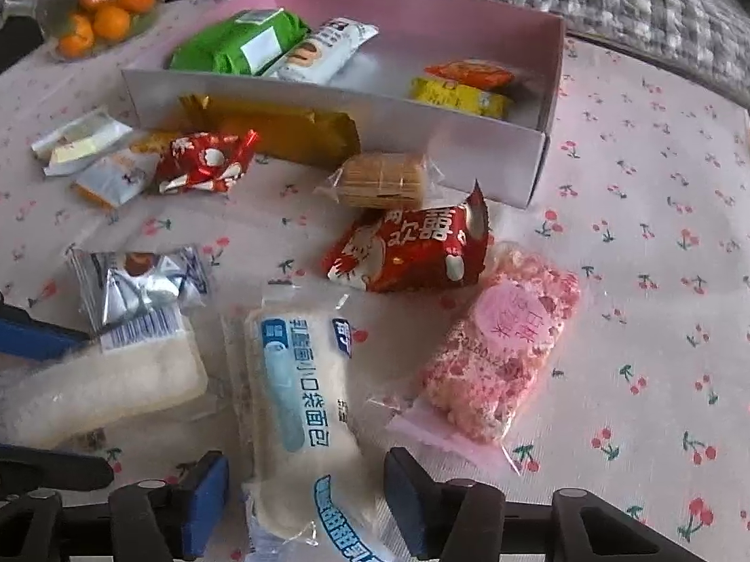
Of right or left, which half of the picture contains the green packet at x=244, y=43? left
If the pink packet at x=477, y=380 tows the green packet at x=244, y=43 behind it, which way is the pair heading in the image, left or right? right
